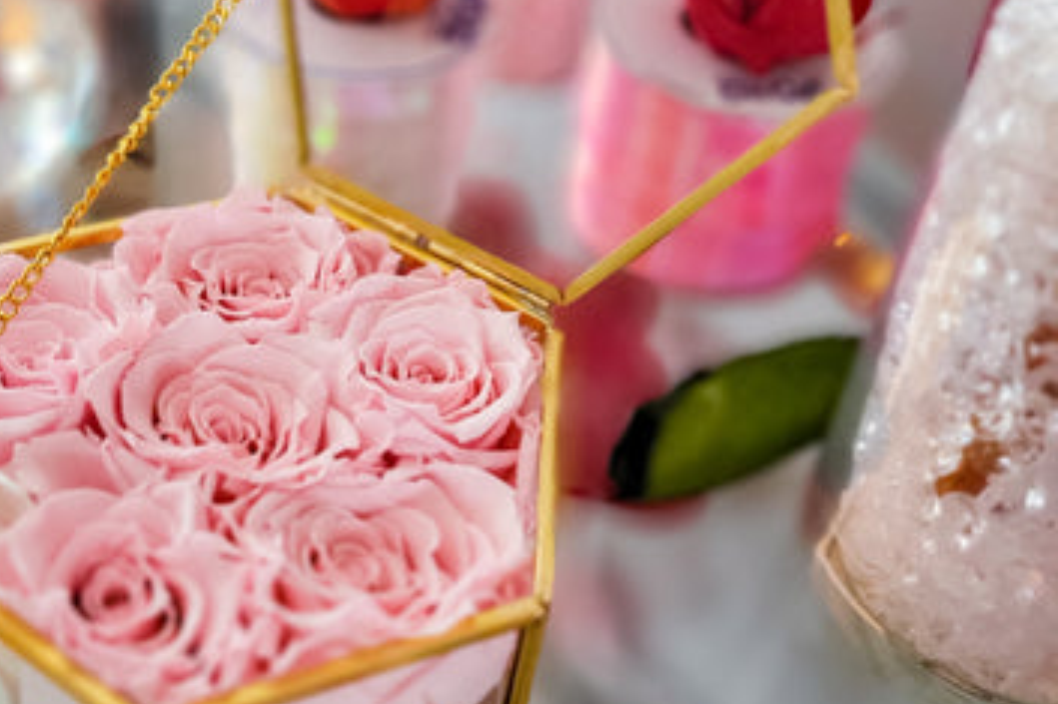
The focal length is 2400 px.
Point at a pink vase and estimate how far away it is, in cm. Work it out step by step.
Location: (696, 136)
Opposite edges: (591, 34), (813, 256)
Span in the image = sqrt((813 - 591)**2 + (256 - 34)**2) = 314 px
Physical span ~ 5.8 cm
Distance from the camera = focal length * physical span / span in the image = 2400 * 5.8 / 314 = 44.3 cm
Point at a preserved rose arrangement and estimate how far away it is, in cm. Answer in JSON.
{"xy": [253, 468], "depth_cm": 34.7}
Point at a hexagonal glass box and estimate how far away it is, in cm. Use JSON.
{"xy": [409, 678], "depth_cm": 33.6}
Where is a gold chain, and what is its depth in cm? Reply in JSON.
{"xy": [190, 52], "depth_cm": 38.2}
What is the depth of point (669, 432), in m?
0.414
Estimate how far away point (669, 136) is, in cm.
43.7
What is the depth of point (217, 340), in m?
0.359
